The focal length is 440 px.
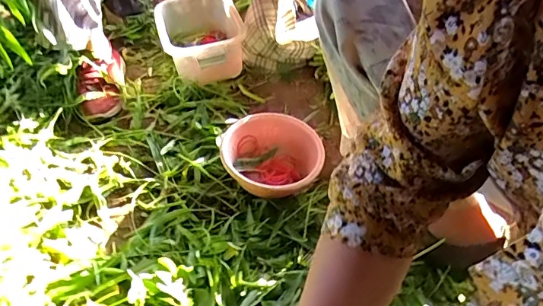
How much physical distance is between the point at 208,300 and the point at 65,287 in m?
0.225

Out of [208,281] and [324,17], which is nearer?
[324,17]

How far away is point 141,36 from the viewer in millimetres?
1191

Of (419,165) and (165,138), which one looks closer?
(419,165)

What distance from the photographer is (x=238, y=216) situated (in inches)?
30.52

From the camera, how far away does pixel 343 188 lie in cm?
36.2

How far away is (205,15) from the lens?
117.4 centimetres

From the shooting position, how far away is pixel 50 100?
1.000 metres

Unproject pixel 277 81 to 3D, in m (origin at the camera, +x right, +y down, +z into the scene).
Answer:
(0.014, -0.170, 1.055)

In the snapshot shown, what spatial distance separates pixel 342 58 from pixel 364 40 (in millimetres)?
36

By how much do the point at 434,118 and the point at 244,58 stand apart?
81.3 cm

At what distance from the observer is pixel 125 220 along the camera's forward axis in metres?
0.786

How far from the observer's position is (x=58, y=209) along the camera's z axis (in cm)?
79.5

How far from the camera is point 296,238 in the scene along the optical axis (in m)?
0.721

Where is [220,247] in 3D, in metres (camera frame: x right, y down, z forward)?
(-0.081, 0.152, 0.707)

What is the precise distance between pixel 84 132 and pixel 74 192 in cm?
17.2

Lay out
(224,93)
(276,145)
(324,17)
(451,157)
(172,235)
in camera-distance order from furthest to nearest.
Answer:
(224,93), (276,145), (172,235), (324,17), (451,157)

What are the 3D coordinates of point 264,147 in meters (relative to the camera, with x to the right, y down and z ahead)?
(-0.014, -0.011, 0.871)

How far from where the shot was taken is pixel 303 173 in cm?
85.6

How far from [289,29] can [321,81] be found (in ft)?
0.520

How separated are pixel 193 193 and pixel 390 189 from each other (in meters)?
0.527

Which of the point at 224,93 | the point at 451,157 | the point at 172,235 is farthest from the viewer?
the point at 224,93

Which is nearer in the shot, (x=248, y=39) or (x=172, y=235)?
(x=172, y=235)
